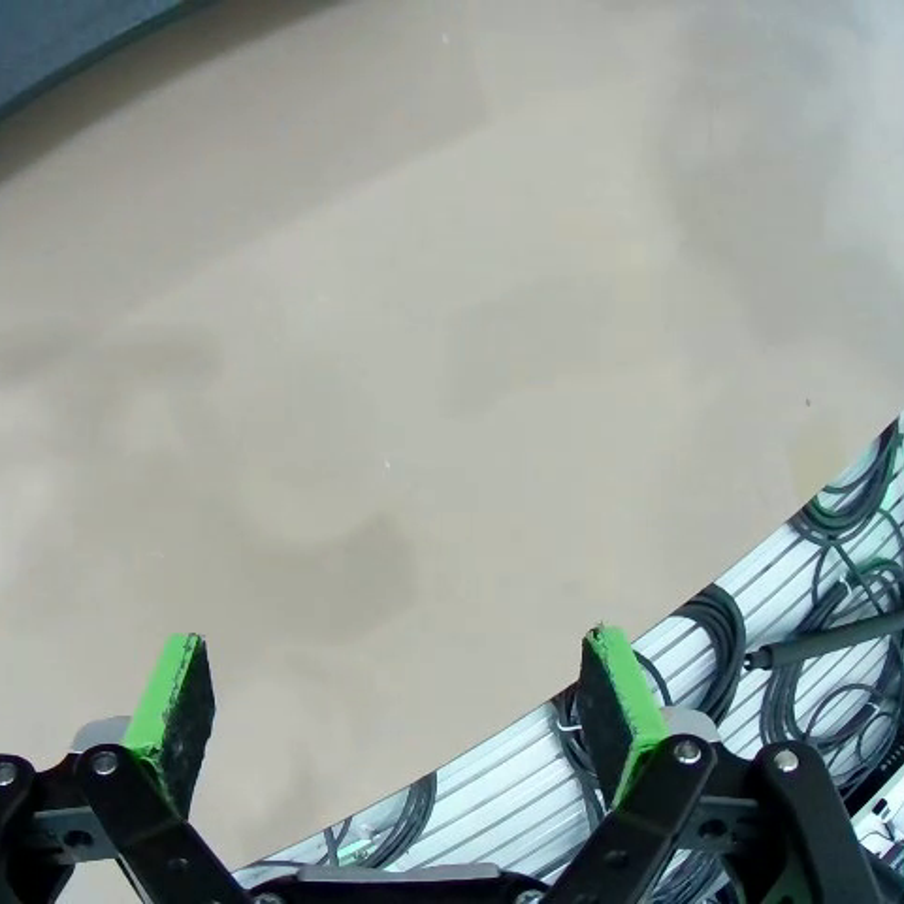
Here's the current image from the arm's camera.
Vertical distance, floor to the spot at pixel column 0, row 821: 17 centimeters.
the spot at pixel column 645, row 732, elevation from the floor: 18 centimeters.
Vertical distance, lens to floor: 25 centimeters.
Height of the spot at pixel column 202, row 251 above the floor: 0 centimeters.
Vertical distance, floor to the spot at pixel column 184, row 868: 19 centimeters.
